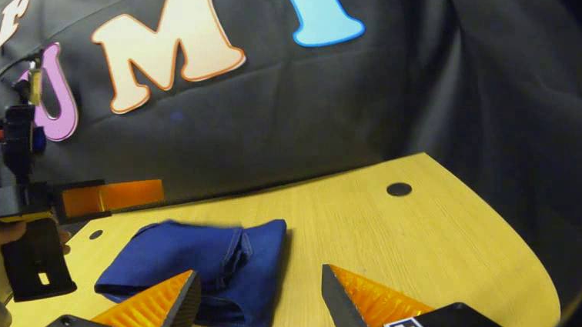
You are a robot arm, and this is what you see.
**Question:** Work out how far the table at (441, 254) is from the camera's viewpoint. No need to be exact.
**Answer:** 29cm

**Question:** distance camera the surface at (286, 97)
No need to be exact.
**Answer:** 53cm

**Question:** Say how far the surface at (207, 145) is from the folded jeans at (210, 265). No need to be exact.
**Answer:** 34cm

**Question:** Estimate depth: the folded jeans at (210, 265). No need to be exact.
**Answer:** 32cm

